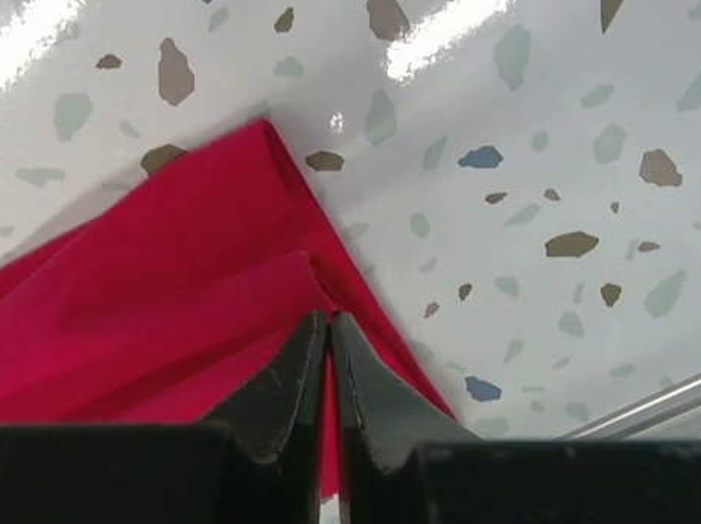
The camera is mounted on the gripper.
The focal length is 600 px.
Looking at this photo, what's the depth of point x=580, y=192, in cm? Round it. 23
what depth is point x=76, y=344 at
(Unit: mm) 245
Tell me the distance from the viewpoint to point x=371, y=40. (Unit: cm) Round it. 20
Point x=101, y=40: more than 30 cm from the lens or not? Nope.
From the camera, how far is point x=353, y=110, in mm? 211
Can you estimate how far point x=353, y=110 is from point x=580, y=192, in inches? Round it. 4
